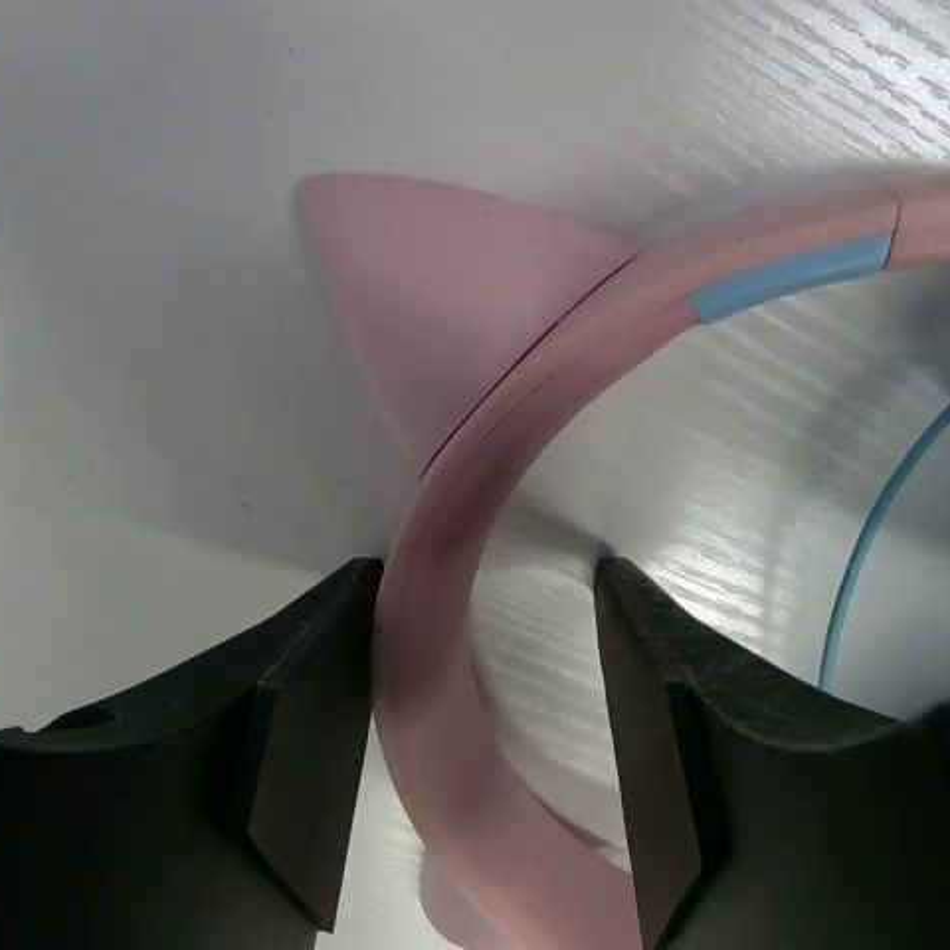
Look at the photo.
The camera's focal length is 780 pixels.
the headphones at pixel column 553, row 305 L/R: Right
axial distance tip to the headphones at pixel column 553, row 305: 2 centimetres
